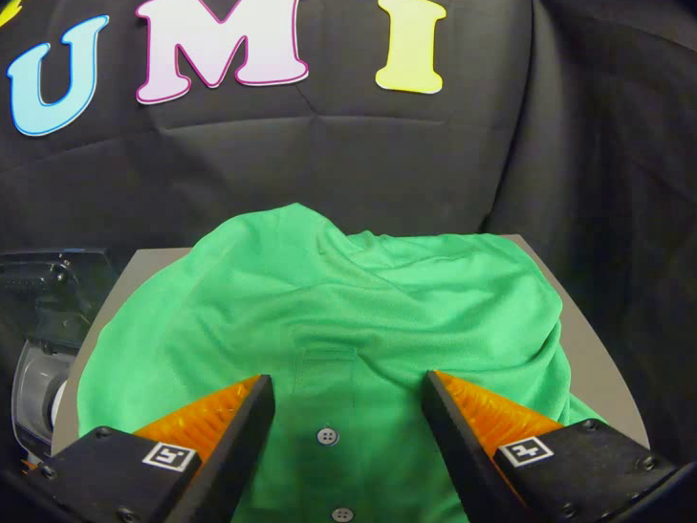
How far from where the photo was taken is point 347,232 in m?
0.797

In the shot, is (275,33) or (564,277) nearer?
(275,33)

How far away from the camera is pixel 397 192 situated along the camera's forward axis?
0.743 metres

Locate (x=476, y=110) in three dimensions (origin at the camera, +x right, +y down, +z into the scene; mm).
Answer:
(304, -408, 616)

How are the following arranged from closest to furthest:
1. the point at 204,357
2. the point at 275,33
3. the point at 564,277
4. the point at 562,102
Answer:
the point at 204,357 → the point at 275,33 → the point at 562,102 → the point at 564,277

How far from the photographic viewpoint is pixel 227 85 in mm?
493

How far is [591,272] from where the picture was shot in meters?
0.602

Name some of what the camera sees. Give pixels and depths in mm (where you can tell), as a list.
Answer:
- washing machine (40, 325)
- green shirt (341, 316): 152 mm
- grey table (595, 355): 144 mm

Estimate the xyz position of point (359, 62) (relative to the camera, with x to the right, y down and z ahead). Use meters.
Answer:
(0.022, -0.472, 0.525)

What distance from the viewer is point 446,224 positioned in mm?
821

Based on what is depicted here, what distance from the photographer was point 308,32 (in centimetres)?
45.6

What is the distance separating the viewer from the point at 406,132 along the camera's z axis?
2.119 feet

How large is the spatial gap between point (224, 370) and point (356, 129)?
0.632 m

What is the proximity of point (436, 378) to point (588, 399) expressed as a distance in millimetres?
105

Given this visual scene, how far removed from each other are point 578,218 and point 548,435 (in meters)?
0.753

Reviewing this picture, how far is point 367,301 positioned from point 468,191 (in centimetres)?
71.2

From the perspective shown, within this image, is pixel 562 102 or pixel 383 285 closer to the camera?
pixel 383 285

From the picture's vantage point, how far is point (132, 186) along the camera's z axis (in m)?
0.566
